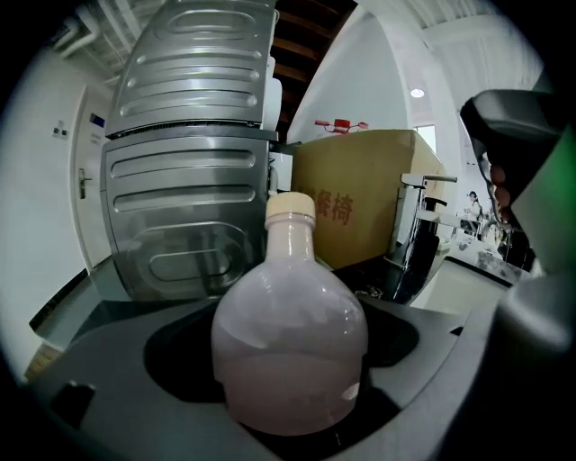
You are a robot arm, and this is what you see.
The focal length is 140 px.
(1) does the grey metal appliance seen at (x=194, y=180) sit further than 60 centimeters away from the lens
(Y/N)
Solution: N
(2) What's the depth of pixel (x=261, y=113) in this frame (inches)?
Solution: 12.0 inches
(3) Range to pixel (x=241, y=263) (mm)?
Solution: 399 millimeters
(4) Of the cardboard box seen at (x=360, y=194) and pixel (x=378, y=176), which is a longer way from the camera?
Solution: the cardboard box seen at (x=360, y=194)
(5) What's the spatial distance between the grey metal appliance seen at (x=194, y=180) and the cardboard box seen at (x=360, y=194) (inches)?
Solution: 16.9 inches
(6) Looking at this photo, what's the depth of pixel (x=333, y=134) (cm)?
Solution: 43.6 centimeters
